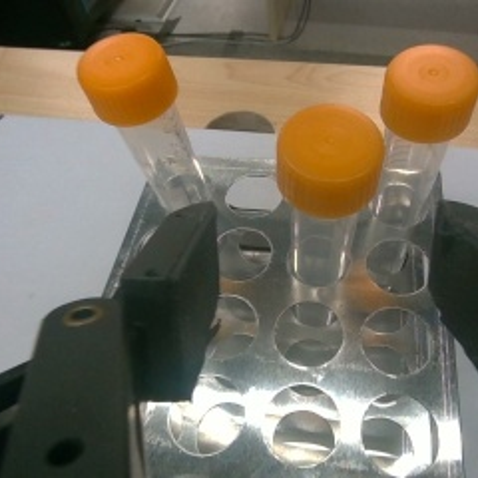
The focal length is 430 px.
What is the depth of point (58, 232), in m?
0.229
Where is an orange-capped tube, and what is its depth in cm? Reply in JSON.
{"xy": [433, 78], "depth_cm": 9.3}
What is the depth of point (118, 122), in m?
0.101
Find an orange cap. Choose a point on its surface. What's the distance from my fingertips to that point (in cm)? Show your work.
Where the fingertips would meet: pixel (328, 264), depth ≈ 11.2 cm
Orange cap: pixel (126, 74), depth ≈ 9.5 cm
Forward = object depth − fingertip depth = 9.5 − 11.2 = -1.7 cm
Right of the fingertips ≈ -4.6 cm
Down from the fingertips ≈ -4.3 cm
Total distance = √(forward² + right² + down²) = √((-1.7)² + (-4.6)² + (-4.3)²) = 6.5 cm
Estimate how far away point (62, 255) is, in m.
0.220
